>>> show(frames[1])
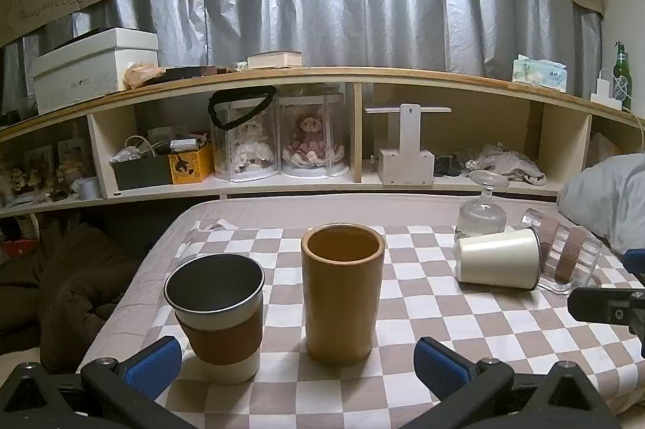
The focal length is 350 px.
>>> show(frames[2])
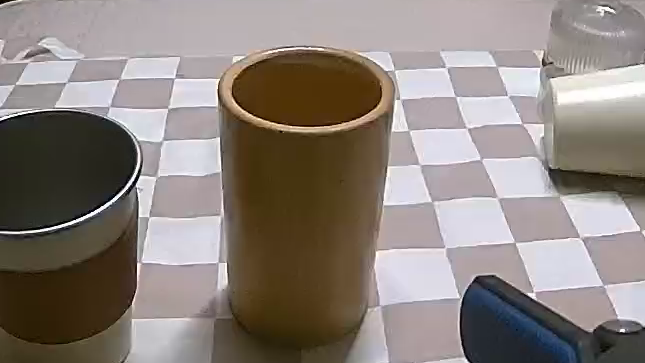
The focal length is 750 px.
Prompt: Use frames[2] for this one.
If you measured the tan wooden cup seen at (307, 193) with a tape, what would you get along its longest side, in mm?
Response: Roughly 136 mm.

